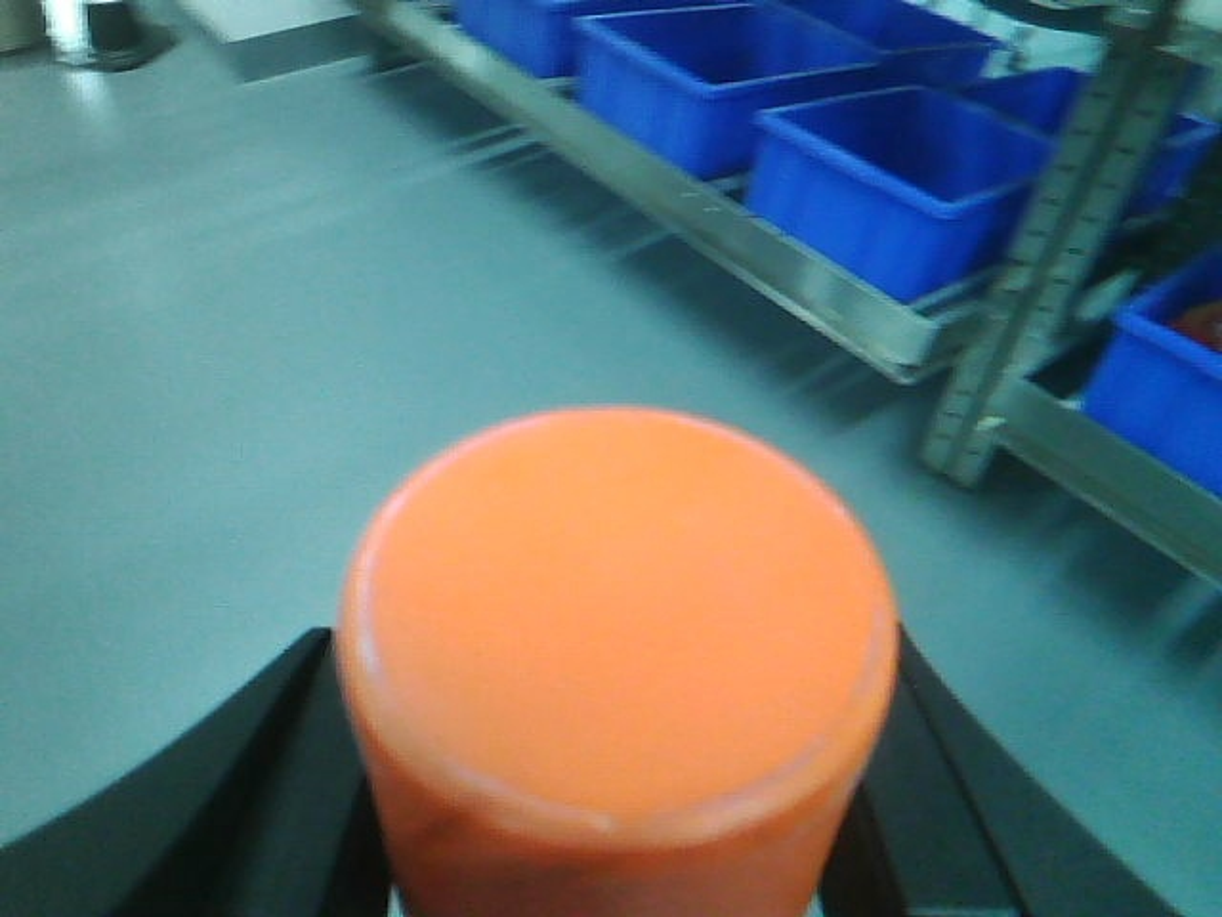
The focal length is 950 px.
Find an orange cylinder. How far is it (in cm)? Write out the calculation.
Location: (615, 612)
Endpoints: (337, 661), (896, 661)
Size in pixels = 896 - 337 = 559 px
True size ≈ 5.1 cm
Distance = focal length × true size / size in pixels = 950 × 5.1 / 559 = 8.7 cm
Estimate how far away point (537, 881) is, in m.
0.077
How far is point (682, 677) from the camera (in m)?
0.084
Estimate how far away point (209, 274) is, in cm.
192.3
